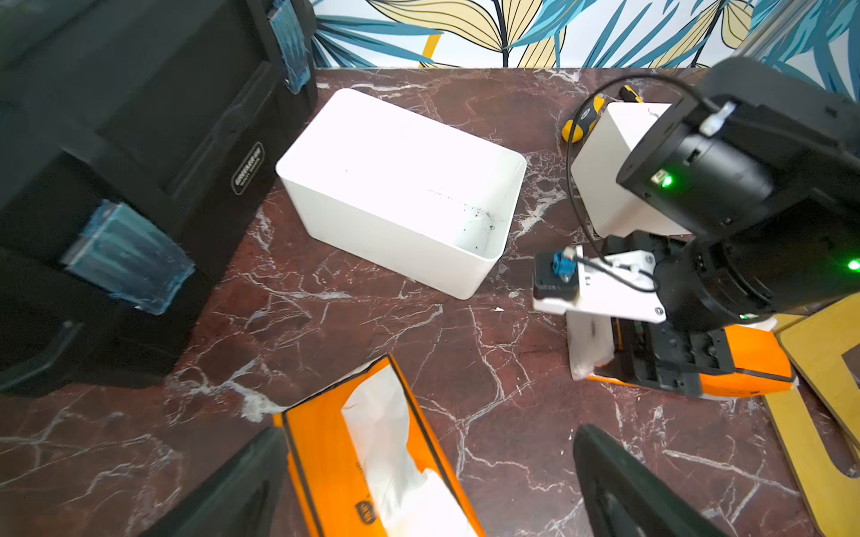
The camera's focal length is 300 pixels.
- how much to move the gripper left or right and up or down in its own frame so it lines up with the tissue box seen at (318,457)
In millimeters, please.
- 70 mm to the left / 99 mm down
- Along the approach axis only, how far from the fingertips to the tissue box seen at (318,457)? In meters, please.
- about 0.057 m
